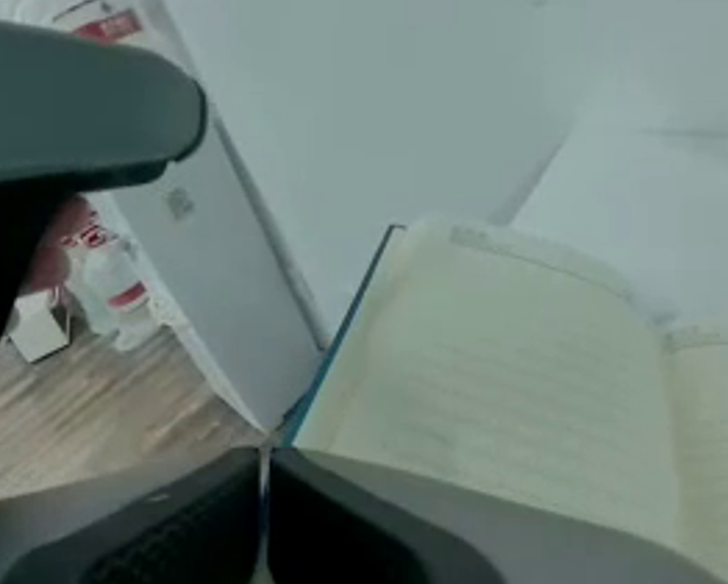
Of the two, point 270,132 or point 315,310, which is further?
point 315,310

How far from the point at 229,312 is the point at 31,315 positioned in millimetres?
1609

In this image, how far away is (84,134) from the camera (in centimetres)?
6.6

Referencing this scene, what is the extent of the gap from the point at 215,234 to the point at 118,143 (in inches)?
34.04

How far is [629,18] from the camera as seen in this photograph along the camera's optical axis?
12.31 inches

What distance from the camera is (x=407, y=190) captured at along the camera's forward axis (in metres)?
0.628

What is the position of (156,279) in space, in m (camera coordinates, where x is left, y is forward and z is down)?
(0.457, 0.855, -0.021)

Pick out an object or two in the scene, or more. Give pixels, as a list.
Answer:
- notebook (640,429)

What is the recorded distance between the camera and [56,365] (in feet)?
6.059

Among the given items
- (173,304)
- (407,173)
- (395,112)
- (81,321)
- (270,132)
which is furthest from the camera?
(81,321)

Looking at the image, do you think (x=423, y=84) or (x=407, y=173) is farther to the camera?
(x=407, y=173)

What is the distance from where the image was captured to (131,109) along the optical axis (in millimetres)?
73

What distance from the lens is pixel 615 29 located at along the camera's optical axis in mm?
327

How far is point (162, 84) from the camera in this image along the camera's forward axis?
0.252ft

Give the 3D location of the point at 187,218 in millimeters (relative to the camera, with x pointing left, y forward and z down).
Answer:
(374, 829, -155)

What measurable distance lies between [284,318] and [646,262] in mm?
929

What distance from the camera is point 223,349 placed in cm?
100.7

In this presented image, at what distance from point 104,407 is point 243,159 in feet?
4.644
